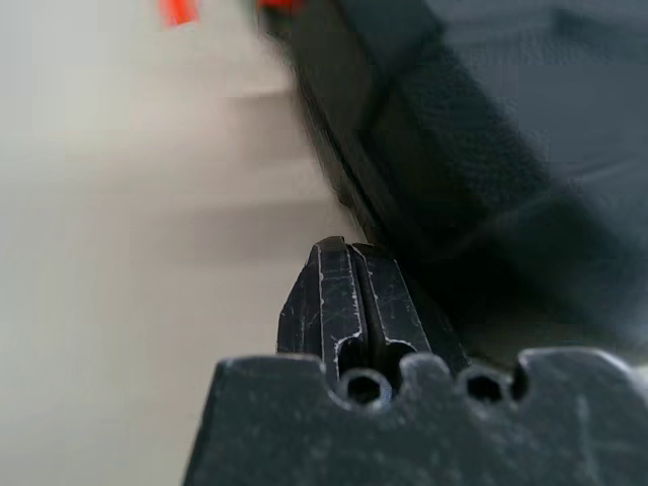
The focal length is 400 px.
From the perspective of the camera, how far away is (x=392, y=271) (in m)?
0.07

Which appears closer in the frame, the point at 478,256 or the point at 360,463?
the point at 360,463

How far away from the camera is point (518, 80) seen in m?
0.06

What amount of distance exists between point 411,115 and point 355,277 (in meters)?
0.03

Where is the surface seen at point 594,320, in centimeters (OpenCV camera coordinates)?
(4.3, 1.3, 6.3)

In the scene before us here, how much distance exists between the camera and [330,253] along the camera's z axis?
3.16 inches

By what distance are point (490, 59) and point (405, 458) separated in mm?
59

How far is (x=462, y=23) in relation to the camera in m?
0.07

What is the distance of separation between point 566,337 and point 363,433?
0.04m

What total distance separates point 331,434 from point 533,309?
4.0 centimetres

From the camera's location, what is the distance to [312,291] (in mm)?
70

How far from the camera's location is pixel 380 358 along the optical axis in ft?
0.20

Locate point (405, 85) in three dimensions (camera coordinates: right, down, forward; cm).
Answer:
(1.4, -2.6, 6.7)

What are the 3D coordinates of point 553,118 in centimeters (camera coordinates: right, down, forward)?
(3.6, -1.9, 6.1)

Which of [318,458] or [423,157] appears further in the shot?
[423,157]

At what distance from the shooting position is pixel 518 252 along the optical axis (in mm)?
61

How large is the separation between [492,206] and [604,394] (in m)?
0.03

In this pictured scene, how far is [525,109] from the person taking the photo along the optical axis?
0.06m

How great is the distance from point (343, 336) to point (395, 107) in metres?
0.04

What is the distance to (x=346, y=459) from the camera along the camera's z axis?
1.69 inches
